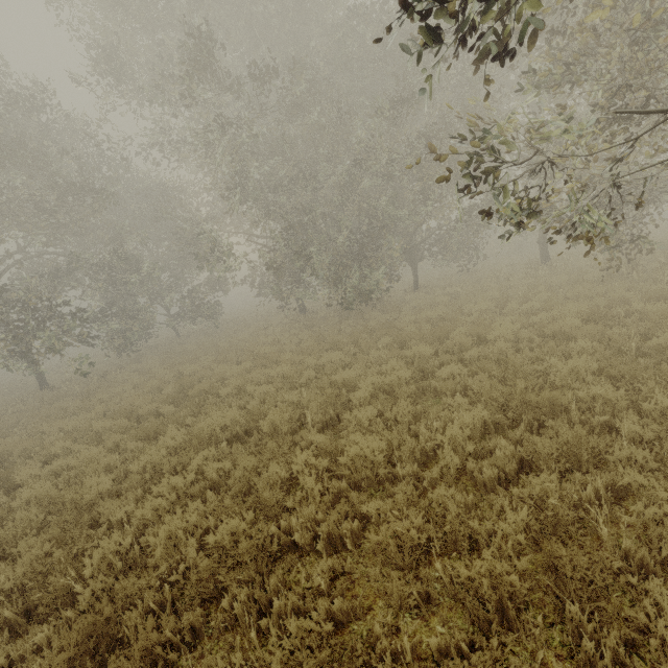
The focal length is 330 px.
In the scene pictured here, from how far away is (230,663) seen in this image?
2941 millimetres

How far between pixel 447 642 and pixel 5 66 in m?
25.2

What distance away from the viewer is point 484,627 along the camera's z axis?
9.31 feet

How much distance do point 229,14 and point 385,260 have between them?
505 inches

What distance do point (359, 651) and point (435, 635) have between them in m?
0.85

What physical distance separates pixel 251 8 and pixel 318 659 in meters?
20.6

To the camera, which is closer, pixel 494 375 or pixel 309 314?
pixel 494 375

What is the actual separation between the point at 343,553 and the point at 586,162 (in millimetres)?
5748

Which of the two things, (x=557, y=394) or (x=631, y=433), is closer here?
(x=631, y=433)

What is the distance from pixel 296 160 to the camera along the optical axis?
1427cm

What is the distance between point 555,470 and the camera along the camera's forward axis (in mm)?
4082

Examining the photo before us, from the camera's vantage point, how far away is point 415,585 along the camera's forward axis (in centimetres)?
332

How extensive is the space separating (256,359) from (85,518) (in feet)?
25.5

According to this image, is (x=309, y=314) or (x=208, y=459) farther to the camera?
(x=309, y=314)

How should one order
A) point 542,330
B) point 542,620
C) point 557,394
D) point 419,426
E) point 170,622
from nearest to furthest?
1. point 542,620
2. point 170,622
3. point 557,394
4. point 419,426
5. point 542,330

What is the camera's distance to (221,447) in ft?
22.3

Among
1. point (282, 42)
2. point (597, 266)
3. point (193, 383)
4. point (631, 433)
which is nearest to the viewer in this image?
point (631, 433)

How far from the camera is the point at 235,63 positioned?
55.6ft

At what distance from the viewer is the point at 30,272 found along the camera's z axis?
1781cm

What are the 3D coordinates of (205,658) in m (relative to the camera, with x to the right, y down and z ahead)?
(-1.20, 3.02, 3.12)

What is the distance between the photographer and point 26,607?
162 inches

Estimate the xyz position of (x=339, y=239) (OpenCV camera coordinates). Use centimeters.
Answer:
(24, -396, 1401)

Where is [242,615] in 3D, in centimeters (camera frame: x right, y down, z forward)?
(-92, 284, 337)
